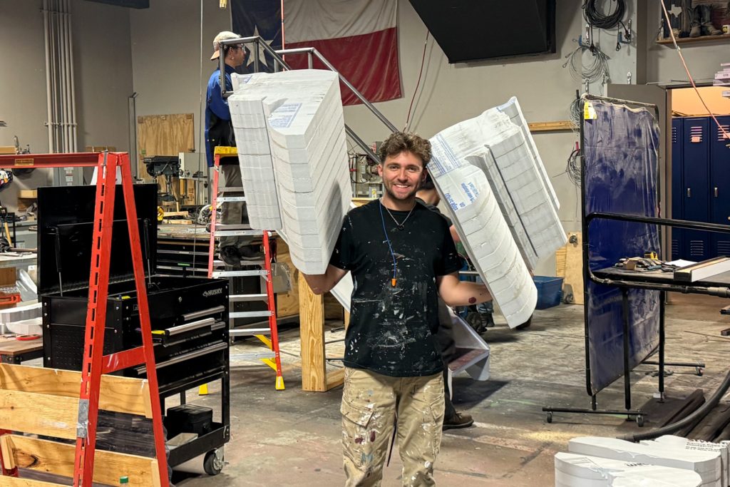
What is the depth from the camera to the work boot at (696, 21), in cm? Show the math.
Edge pixels: (696, 5), (695, 37)
True size across the view ≈ 33.1 cm
Size in pixels = √((696 − 695)² + (37 − 5)²) = 32 px
Focal length ≈ 770 px
Depth = focal length × true size ÷ size in pixels = 770 × 33.1 ÷ 32 = 796.5 cm
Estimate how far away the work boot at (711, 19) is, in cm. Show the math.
Edge pixels: (707, 4), (711, 35)
True size across the view ≈ 33.1 cm
Size in pixels = √((711 − 707)² + (35 − 4)²) = 31 px
Depth = focal length × true size ÷ size in pixels = 770 × 33.1 ÷ 31 = 822.2 cm
